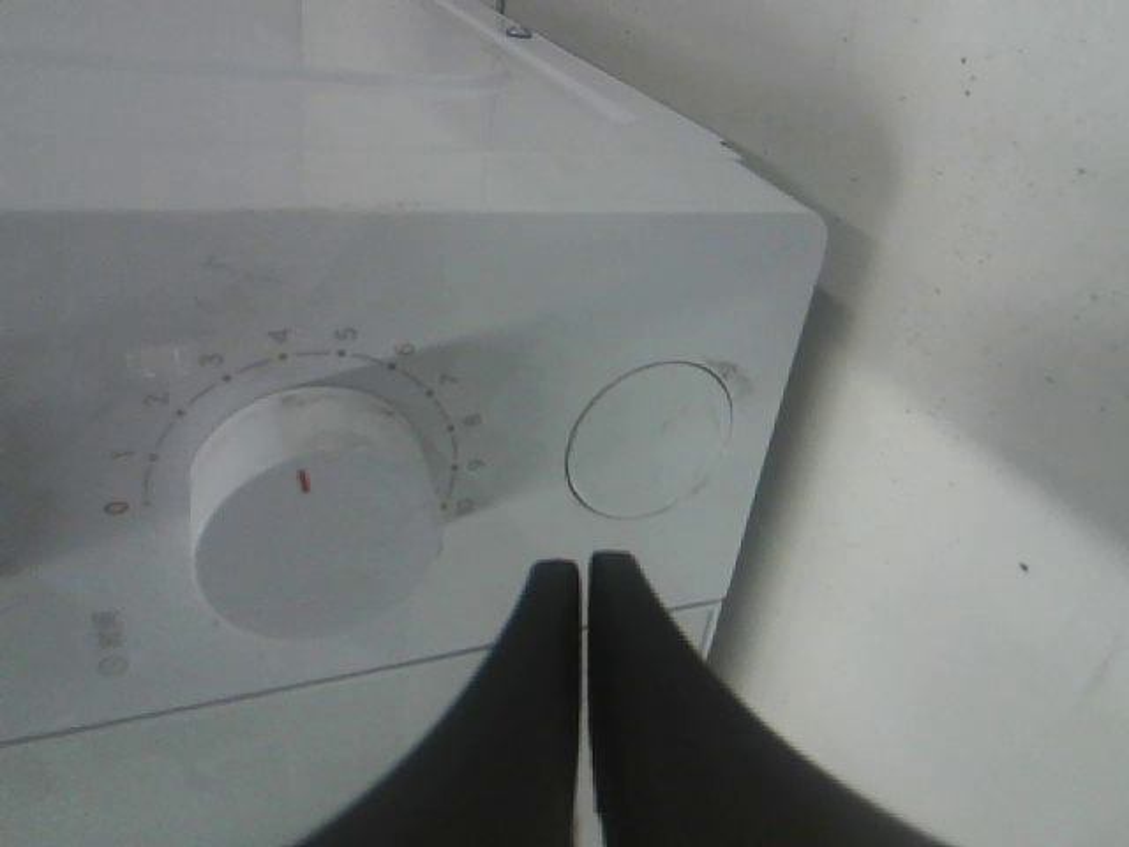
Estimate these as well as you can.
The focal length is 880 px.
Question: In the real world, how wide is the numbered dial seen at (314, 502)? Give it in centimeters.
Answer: Around 3.5 cm

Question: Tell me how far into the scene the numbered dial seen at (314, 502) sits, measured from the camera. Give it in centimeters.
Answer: Around 12.5 cm

